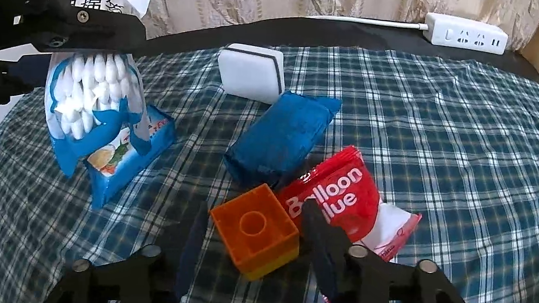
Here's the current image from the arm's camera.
Ranking the blue pouch at (276, 144) and the orange toy brick at (260, 237) by depth, the farther comes out as the blue pouch.
The red balloon glue packet at (340, 183) is at a depth of fourteen centimetres.
The real-world width of the orange toy brick at (260, 237) is close to three centimetres.
